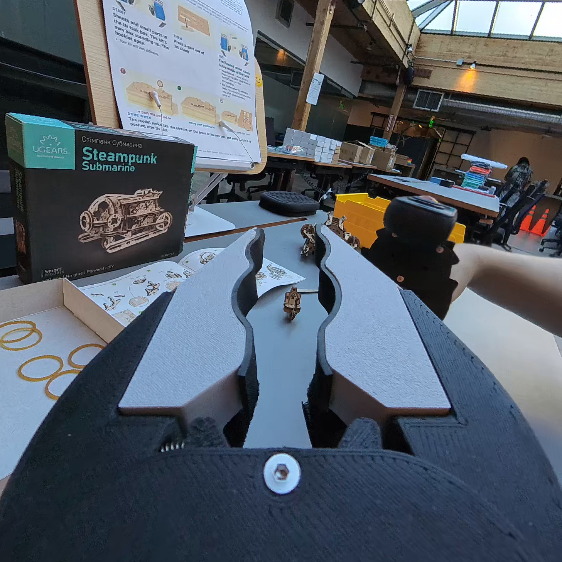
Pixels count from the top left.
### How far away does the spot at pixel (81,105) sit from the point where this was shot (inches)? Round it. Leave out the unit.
42

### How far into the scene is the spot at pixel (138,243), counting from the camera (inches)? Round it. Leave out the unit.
16

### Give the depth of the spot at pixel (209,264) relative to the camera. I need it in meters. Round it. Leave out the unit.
0.11

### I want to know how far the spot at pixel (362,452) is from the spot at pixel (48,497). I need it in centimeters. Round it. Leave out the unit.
5

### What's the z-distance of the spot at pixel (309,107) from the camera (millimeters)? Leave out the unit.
4574

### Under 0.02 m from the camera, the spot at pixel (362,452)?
No.

